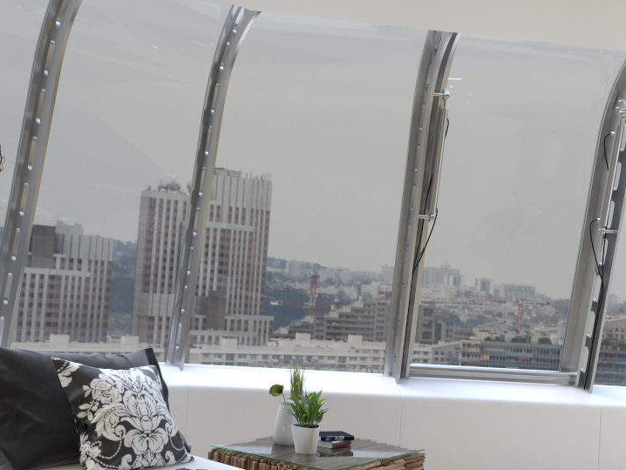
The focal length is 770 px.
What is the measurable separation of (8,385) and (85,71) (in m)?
2.31

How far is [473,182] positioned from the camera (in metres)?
5.86

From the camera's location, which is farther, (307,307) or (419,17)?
(307,307)

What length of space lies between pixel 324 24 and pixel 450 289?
2214 mm

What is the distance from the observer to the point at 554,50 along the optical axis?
5.41m

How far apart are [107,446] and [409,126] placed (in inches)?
130

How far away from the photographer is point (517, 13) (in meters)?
4.17

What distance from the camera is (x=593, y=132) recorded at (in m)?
5.81

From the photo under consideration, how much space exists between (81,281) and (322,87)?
218cm

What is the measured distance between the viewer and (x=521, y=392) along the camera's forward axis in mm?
5821

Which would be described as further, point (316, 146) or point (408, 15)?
point (316, 146)

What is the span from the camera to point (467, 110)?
5.73 meters

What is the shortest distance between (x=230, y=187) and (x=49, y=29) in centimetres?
161

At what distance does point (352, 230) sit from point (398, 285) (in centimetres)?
56

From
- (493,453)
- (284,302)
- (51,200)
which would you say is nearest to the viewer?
(51,200)

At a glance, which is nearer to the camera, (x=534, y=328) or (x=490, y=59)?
(x=490, y=59)

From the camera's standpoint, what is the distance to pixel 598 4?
3961 millimetres

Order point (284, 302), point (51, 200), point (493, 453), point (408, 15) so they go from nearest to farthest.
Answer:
1. point (408, 15)
2. point (51, 200)
3. point (493, 453)
4. point (284, 302)

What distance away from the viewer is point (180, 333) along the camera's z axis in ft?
19.6

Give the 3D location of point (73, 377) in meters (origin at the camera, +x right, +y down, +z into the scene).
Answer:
(-1.10, 0.66, 3.61)

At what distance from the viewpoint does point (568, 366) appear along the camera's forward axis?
6.14m

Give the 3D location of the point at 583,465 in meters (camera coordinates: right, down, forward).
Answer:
(2.04, 1.74, 5.65)

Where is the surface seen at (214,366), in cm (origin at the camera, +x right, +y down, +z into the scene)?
(-76, 102, 600)
